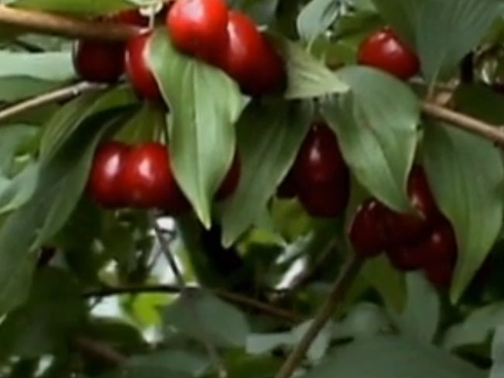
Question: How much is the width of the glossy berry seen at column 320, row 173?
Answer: 1.0 cm

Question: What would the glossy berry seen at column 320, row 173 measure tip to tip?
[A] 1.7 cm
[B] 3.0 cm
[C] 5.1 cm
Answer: A

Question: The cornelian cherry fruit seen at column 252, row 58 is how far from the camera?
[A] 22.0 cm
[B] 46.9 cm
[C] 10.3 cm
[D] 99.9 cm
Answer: B

